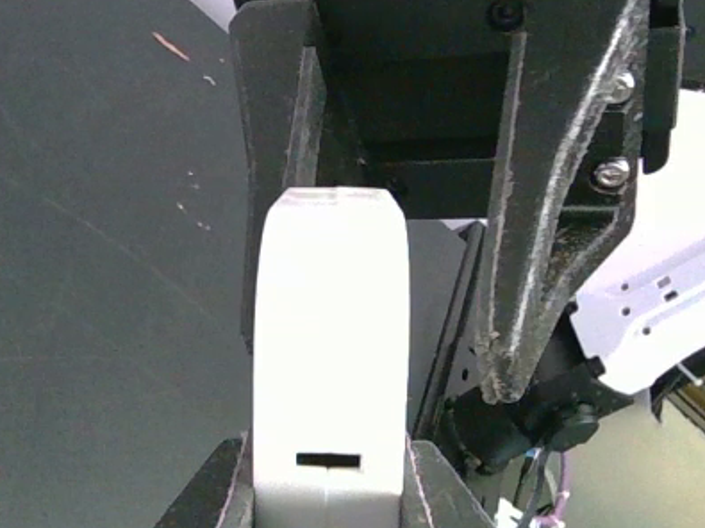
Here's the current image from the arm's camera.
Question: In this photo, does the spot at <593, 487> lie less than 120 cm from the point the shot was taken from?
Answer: Yep.

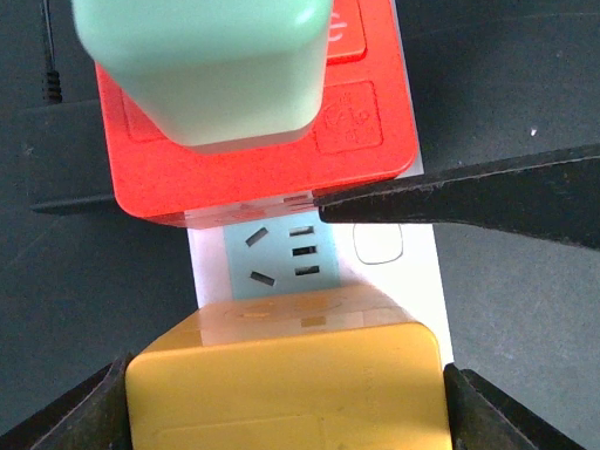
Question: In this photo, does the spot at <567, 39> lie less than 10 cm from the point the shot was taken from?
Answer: Nope.

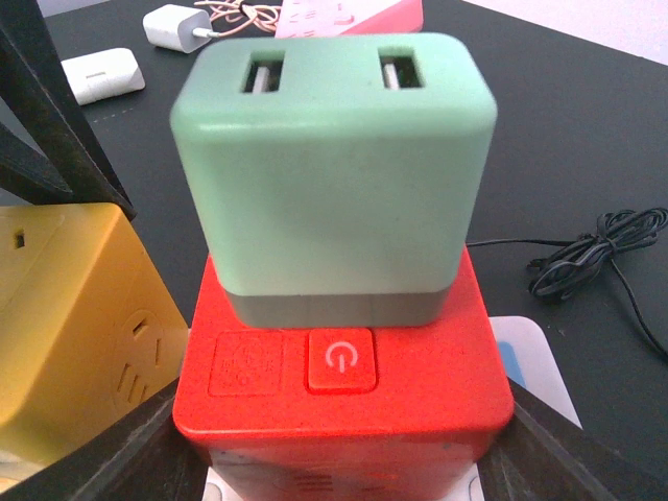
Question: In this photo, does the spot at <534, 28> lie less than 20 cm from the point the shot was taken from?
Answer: Nope.

